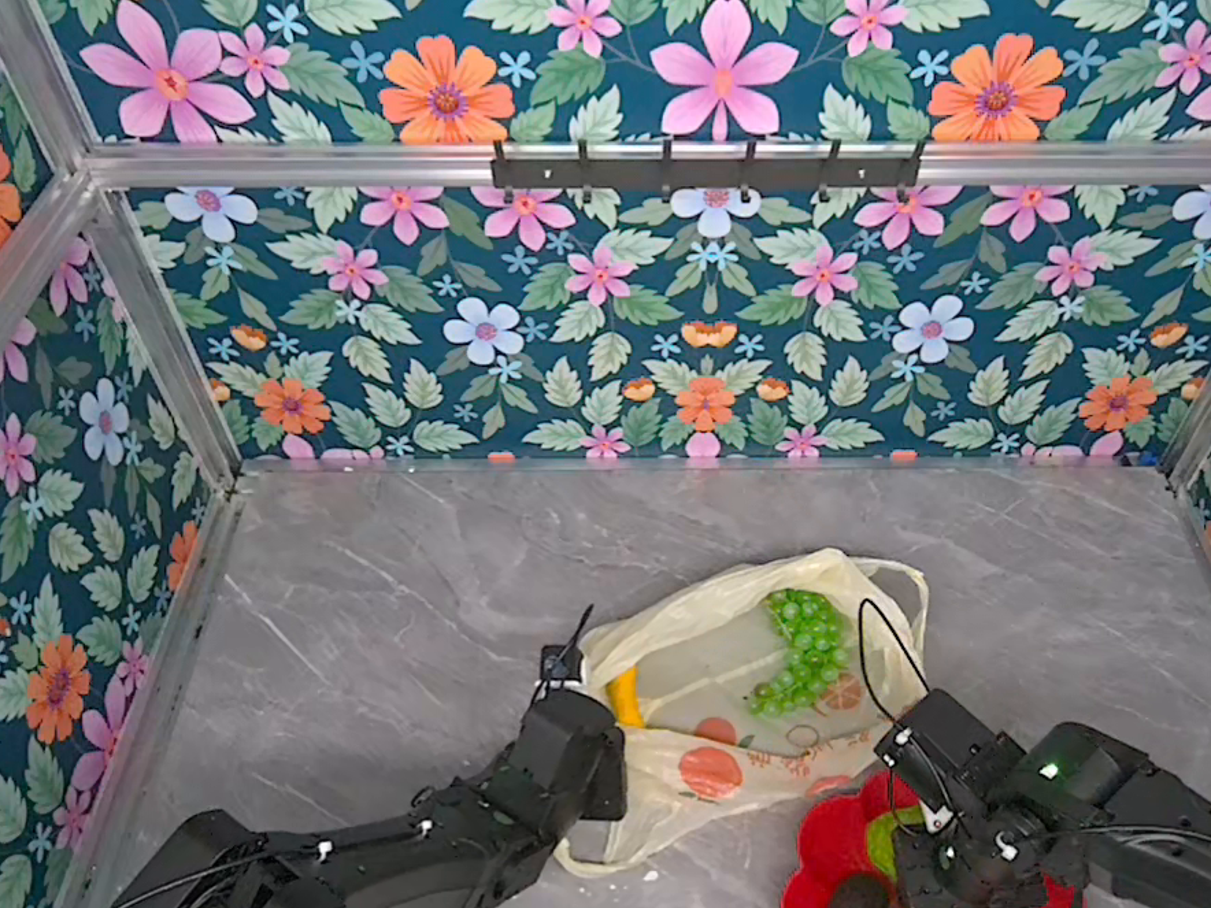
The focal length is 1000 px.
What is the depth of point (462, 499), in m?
1.201
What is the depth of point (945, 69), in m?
0.899
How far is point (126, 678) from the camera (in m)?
1.078
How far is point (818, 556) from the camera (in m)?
0.975
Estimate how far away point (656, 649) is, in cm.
95.4
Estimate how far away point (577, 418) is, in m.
1.218
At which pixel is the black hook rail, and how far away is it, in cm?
(663, 175), 93.7 cm
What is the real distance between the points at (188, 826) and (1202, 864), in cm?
50.8
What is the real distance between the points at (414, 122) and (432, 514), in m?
0.440
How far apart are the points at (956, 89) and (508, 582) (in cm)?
66.7
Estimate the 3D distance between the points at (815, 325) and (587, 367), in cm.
26.5
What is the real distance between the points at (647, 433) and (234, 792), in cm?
60.8
